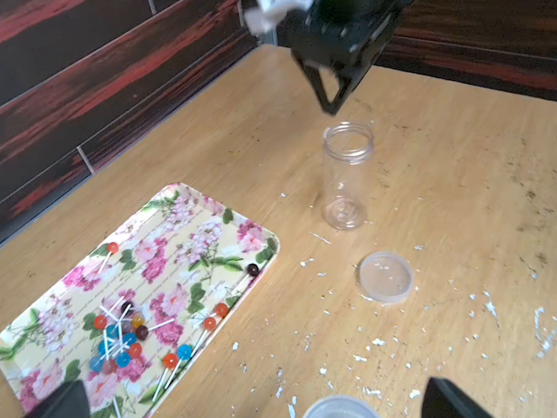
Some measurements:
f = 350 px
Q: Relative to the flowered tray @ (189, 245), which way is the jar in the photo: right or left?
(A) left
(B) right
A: (B)
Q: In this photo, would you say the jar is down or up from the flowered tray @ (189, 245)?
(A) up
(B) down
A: (A)
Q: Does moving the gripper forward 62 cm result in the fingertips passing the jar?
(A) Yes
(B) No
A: (A)
